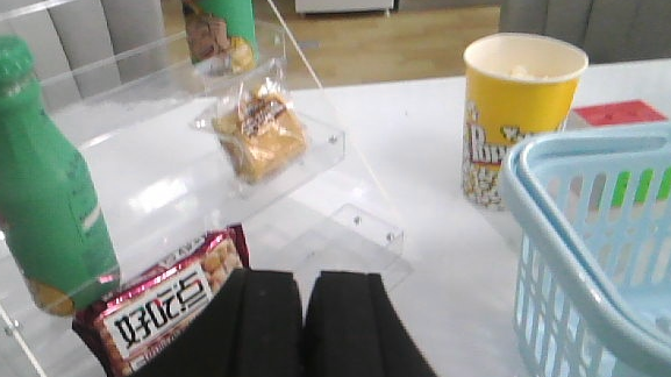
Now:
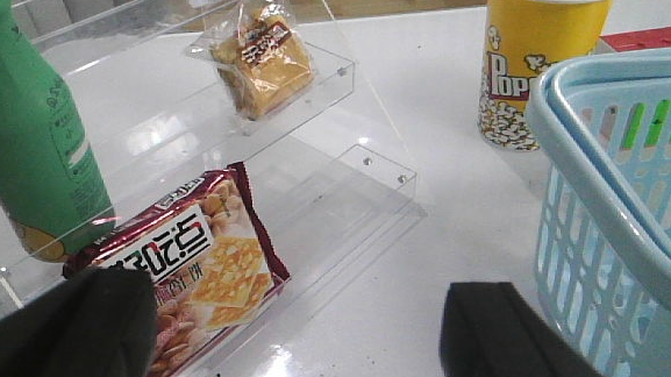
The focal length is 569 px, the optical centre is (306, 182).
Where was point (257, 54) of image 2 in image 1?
[255, 126]
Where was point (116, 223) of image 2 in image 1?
[122, 281]
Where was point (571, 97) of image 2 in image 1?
[538, 169]
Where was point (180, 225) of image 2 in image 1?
[182, 282]
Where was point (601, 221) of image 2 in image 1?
[565, 284]
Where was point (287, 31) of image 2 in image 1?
[283, 106]
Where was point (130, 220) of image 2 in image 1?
[136, 278]
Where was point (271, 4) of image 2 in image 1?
[268, 82]
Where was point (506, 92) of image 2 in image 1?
[485, 159]
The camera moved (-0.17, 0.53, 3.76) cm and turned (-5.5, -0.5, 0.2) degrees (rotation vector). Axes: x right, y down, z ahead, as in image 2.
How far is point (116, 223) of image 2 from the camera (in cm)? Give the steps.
Match in image 1: (122, 281)
Lens distortion: small
With the camera's turn undone = (122, 281) rotated by (5.5, 0.5, -0.2) degrees = (130, 226)
Parallax in x = 130 - 116 = 14 px
Pixels from centre = 130 - 306 = -176 px
Depth = (focal length · move right - pixels from centre · move ahead) / parallax = (569 · (-0.17) - (-176) · 3.76) / 14 = (-96.73 - (-661.76)) / 14 = 565.03 / 14 = 40.4 cm
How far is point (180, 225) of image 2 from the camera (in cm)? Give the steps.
Match in image 1: (182, 282)
Lens distortion: small
With the camera's turn undone = (182, 282) rotated by (5.5, 0.5, -0.2) degrees = (189, 227)
Parallax in x = 189 - 180 = 9 px, too small to triangulate
Estimated depth ≈ 39.6 cm
